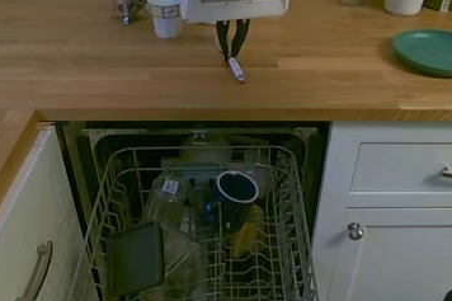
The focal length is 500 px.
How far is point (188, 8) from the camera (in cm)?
88.5
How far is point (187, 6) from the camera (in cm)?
88.3
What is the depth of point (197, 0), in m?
0.879
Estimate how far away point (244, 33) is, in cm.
96.3
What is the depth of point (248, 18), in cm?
93.9
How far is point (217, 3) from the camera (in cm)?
89.2
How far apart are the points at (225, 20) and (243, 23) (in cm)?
3.6
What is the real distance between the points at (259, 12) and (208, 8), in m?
0.098
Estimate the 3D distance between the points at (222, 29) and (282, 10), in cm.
11.7
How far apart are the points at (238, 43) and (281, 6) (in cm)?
10.8
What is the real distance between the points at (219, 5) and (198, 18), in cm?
4.3
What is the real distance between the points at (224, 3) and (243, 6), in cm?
3.8
